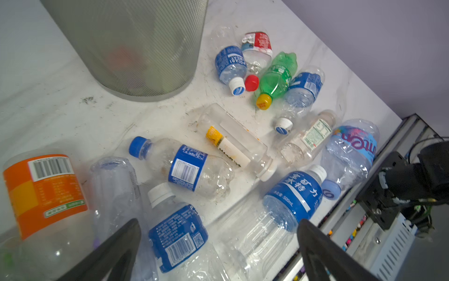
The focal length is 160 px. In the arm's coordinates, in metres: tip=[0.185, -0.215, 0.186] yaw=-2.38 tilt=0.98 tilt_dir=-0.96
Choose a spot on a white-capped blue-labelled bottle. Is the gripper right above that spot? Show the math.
White-capped blue-labelled bottle: at (176, 234)
Where the gripper would land: (200, 228)
Offset right in the picture ≈ -0.028 m
Offset up in the picture ≈ -0.005 m
Picture right, in the arm's axes = (cos(yaw), sin(yaw)) = (cos(-2.38), sin(-2.38)) = (-0.724, -0.690)
Picture up, in the arm's axes = (-sin(yaw), cos(yaw)) = (0.690, -0.724)
Move = offset right · picture right + offset up · picture up = -0.028 · (-0.724, -0.690) + (-0.005) · (0.690, -0.724) = (0.017, 0.023) m
Goal = tip + move = (0.185, -0.215) + (0.017, 0.023) = (0.202, -0.192) m
Length of the move = √(0.017² + 0.023²) = 0.029 m
Lined up (within 0.02 m)? 0.029 ≥ 0.02, so no
